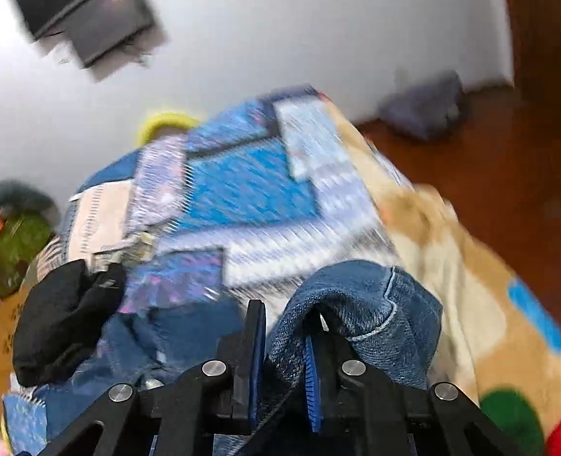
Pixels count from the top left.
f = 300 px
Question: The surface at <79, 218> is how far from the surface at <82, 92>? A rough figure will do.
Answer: 94 cm.

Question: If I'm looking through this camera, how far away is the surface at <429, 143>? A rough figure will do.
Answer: 131 cm.

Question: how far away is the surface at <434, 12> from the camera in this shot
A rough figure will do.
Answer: 116 cm.

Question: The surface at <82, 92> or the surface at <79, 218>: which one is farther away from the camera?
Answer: The surface at <82, 92>.

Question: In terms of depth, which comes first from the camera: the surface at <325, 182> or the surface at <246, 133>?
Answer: The surface at <325, 182>.

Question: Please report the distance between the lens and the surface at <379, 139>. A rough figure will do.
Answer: 145 cm.

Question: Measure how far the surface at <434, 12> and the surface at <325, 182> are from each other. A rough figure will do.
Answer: 146 cm.

